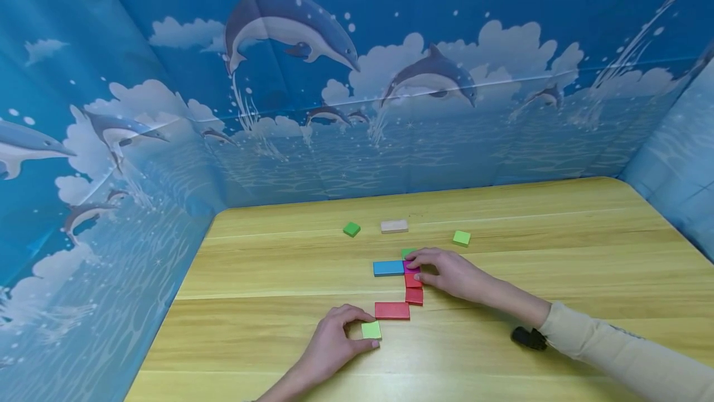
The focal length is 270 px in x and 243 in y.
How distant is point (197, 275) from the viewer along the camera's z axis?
2.013 feet

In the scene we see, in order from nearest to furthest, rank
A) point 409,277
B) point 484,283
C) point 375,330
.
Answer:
point 484,283 < point 375,330 < point 409,277

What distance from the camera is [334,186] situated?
0.651 m

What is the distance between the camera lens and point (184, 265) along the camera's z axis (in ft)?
2.011

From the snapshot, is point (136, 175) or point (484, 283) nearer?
point (484, 283)

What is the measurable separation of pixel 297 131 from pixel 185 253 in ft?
1.353

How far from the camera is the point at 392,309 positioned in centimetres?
47.7

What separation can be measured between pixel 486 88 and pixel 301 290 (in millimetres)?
521

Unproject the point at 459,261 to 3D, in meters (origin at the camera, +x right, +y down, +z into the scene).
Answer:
(0.187, 0.111, 0.439)

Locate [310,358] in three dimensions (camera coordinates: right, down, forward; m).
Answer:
(-0.053, 0.254, 0.384)

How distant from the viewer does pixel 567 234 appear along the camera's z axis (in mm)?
529

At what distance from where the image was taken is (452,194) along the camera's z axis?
64.2 centimetres

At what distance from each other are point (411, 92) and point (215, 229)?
595 millimetres

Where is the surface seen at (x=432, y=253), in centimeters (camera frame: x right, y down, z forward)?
(15.1, 10.3, 46.9)

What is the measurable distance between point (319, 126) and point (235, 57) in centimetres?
17.0

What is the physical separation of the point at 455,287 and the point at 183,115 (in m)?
0.592

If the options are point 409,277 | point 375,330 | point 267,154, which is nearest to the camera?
point 375,330

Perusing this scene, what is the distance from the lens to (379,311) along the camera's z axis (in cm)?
47.7

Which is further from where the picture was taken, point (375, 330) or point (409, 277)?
point (409, 277)

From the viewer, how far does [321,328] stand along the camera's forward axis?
1.359 feet

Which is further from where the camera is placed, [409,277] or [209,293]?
[209,293]

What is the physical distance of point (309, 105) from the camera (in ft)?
1.480

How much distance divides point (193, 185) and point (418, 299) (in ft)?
1.867
